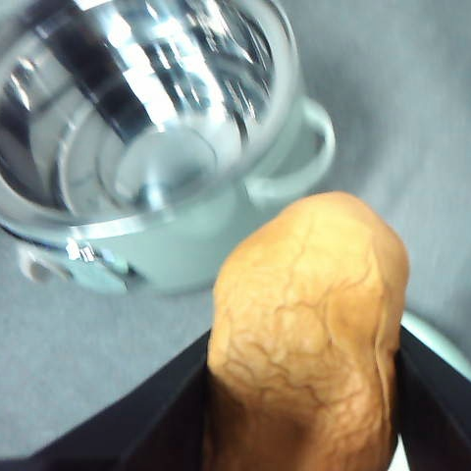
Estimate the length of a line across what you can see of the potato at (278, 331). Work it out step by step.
True size ≈ 4.2 cm
Opposite edges: (212, 326), (398, 341)
Size in the image = √((398 - 212)² + (341 - 326)²) = 187 px
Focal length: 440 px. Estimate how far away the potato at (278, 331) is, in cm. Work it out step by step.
Distance from the camera = focal length × true size / size in the image = 440 × 4.2 / 187 = 9.9 cm
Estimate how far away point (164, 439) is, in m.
0.081
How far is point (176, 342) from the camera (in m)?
0.361
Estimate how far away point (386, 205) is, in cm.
38.8
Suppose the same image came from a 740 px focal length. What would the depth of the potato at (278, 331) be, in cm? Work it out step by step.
Distance from the camera = focal length × true size / size in the image = 740 × 4.2 / 187 = 16.6 cm
